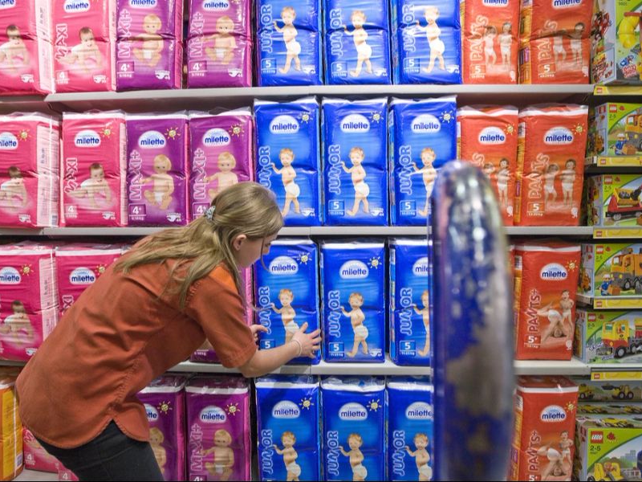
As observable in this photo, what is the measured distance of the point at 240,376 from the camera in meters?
1.95

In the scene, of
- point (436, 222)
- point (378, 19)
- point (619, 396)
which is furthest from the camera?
point (619, 396)

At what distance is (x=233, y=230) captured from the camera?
127 cm

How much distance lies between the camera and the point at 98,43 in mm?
1868

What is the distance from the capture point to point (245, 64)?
5.97ft

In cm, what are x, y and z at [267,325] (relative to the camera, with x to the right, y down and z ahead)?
(-23, 37, 180)

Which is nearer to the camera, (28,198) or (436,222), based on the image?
(436,222)

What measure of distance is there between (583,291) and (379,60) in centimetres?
138

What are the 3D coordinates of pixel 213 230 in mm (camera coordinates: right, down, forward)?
(-331, -33, 1279)

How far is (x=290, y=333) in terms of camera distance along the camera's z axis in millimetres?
1798

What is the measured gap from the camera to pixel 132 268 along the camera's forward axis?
1224 millimetres

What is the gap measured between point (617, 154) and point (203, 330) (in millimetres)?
1864

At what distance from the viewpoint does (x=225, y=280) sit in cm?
123

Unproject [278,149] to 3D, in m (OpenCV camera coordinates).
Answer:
(-0.18, -0.39, 1.78)

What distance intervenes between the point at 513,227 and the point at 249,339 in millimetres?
1230

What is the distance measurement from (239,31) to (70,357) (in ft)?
4.69

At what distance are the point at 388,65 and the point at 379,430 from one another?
1565 mm

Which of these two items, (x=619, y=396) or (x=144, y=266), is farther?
(x=619, y=396)

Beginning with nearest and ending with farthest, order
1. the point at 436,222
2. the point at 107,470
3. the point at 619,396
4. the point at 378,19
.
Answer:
the point at 436,222 → the point at 107,470 → the point at 378,19 → the point at 619,396

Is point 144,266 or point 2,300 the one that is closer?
point 144,266

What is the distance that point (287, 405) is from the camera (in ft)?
5.89

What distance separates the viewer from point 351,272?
1.78m

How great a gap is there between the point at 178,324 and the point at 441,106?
1327 millimetres
